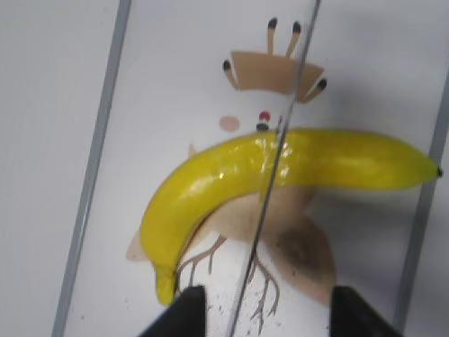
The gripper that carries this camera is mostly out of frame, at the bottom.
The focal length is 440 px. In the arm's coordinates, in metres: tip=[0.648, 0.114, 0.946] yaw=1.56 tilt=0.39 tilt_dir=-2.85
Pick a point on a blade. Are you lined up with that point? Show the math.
Blade: pixel (254, 237)
Going straight down, the gripper lands at: (294, 256)
Gap right in the picture ~ -0.026 m
Gap up in the picture ~ 0.012 m
Picture right, in the arm's axes = (cos(yaw), sin(yaw)) = (cos(1.56), sin(1.56)) = (0.011, 1.000)
Picture up, in the arm's axes = (-sin(yaw), cos(yaw)) = (-1.000, 0.011)
Move = gap right * picture right + gap up * picture up = -0.026 * (0.011, 1.000) + 0.012 * (-1.000, 0.011) = (-0.012, -0.026) m
Goal = tip + move = (0.648, 0.114) + (-0.012, -0.026) = (0.636, 0.088) m
Distance to move = sqrt((-0.012)**2 + (-0.026)**2) = 0.029 m
Lined up (within 0.02 m)? 0.029 >= 0.02, so no
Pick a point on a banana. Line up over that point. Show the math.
Banana: pixel (347, 162)
Going straight down, the gripper lands at: (294, 256)
Gap right in the picture ~ 0.031 m
Gap up in the picture ~ 0.057 m
Picture right, in the arm's axes = (cos(yaw), sin(yaw)) = (cos(1.56), sin(1.56)) = (0.011, 1.000)
Picture up, in the arm's axes = (-sin(yaw), cos(yaw)) = (-1.000, 0.011)
Move = gap right * picture right + gap up * picture up = 0.031 * (0.011, 1.000) + 0.057 * (-1.000, 0.011) = (-0.057, 0.032) m
Goal = tip + move = (0.648, 0.114) + (-0.057, 0.032) = (0.591, 0.146) m
Distance to move = sqrt((-0.057)**2 + 0.032**2) = 0.065 m
Lined up before the move (within 0.02 m)? 0.065 >= 0.02, so no
